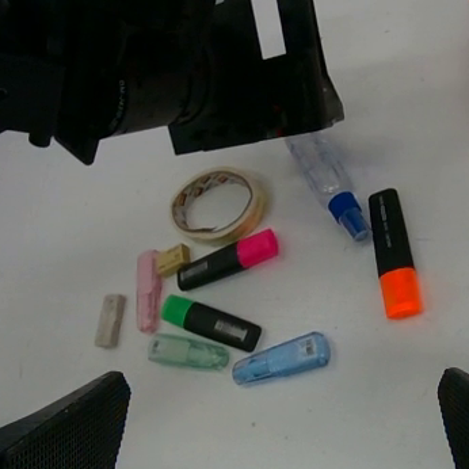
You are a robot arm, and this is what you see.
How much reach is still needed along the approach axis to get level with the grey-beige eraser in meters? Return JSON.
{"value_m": 0.260}
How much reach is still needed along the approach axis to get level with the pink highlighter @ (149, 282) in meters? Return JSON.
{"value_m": 0.263}
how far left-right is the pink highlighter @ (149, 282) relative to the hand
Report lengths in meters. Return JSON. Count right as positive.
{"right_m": -0.134}
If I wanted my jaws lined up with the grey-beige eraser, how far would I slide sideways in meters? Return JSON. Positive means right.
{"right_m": -0.176}
